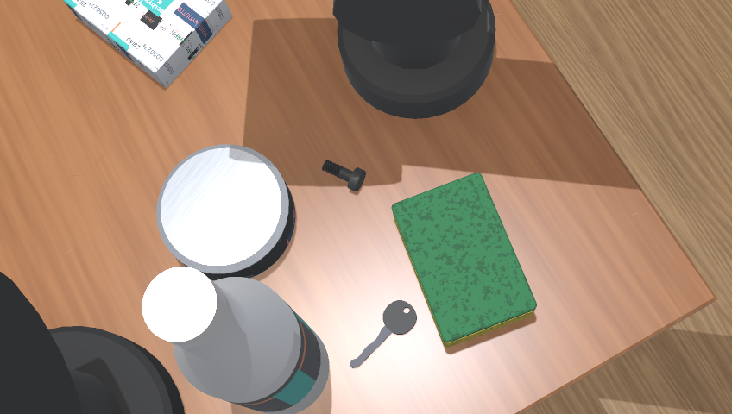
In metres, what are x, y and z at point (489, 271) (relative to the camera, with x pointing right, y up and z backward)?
(0.074, -0.039, -0.561)

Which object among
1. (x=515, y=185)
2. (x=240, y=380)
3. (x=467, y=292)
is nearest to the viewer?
(x=240, y=380)

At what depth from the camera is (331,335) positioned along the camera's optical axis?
1.932ft

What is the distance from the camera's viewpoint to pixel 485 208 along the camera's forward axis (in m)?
0.572

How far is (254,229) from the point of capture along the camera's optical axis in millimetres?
576

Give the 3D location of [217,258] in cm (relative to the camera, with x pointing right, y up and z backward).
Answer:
(-9.2, -3.2, -57.3)

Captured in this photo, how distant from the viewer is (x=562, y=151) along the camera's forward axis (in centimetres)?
60.9

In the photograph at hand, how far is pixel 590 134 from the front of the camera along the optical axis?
61.0 cm

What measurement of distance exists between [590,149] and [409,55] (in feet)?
0.446

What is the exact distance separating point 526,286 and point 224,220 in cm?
19.0

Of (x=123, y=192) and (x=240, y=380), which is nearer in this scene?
(x=240, y=380)

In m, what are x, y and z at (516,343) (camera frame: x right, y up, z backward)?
(0.094, -0.085, -0.577)

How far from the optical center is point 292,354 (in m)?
0.453

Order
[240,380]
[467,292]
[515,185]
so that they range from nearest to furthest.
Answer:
[240,380] < [467,292] < [515,185]

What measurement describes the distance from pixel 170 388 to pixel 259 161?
0.494ft

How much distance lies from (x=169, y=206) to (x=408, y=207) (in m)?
0.150

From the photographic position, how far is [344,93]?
0.634 meters

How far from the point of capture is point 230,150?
0.592m

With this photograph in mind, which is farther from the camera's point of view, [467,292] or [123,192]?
[123,192]

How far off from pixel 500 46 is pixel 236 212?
0.213 meters

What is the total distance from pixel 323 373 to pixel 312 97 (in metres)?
0.191

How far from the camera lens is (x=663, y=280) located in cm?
58.0
